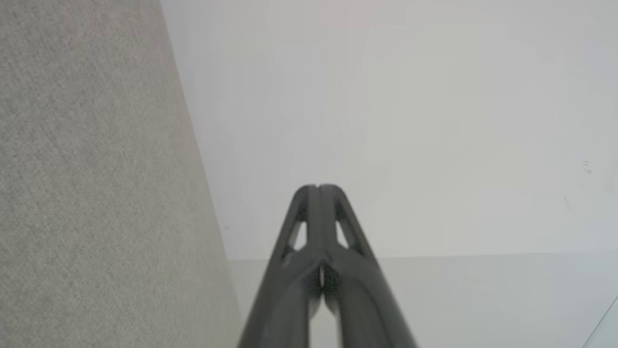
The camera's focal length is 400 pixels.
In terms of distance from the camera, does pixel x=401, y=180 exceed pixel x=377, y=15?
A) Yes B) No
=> A
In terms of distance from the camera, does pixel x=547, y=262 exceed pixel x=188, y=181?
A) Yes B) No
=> A
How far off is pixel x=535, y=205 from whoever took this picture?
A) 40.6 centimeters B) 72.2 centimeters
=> B
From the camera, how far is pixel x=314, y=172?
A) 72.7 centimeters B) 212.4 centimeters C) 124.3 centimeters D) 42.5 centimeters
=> A
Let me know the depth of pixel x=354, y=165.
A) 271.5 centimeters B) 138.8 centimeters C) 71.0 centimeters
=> C
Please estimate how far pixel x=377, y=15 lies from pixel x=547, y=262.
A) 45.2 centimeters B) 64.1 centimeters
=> B
